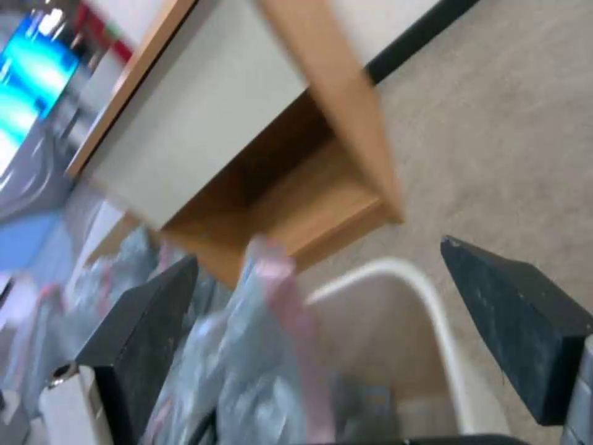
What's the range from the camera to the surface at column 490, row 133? about 54.4 cm
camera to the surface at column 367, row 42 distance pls about 77.3 cm
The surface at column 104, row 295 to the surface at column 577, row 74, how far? about 120.2 cm
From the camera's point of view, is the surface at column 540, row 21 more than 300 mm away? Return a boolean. true
